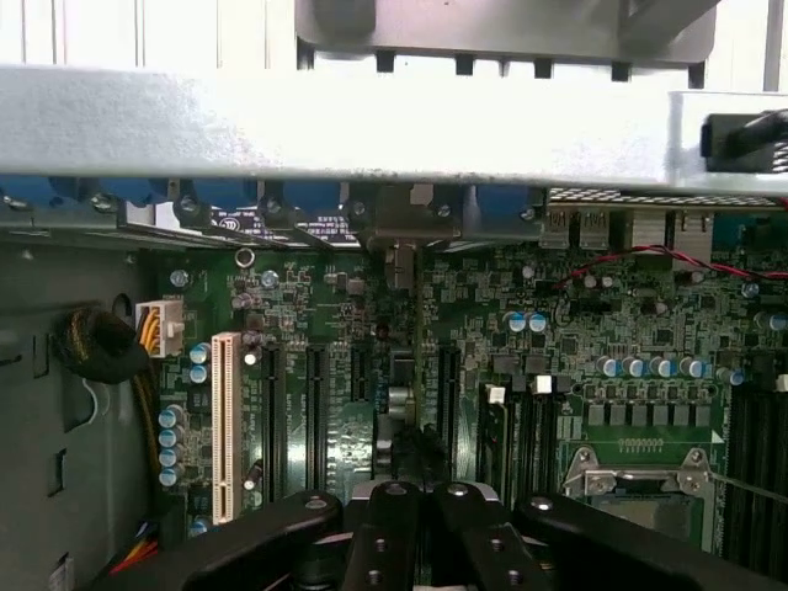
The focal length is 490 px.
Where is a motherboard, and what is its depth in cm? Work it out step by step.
Position in the image: (586, 384)
Edges: (161, 381), (732, 402)
Apparent size = √((732 − 161)² + (402 − 381)²) = 571 px
True size ≈ 27.4 cm
Depth = focal length × true size ÷ apparent size = 490 × 27.4 ÷ 571 = 23.5 cm
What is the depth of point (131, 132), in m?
0.073
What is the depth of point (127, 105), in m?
0.073
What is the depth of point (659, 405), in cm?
22.8
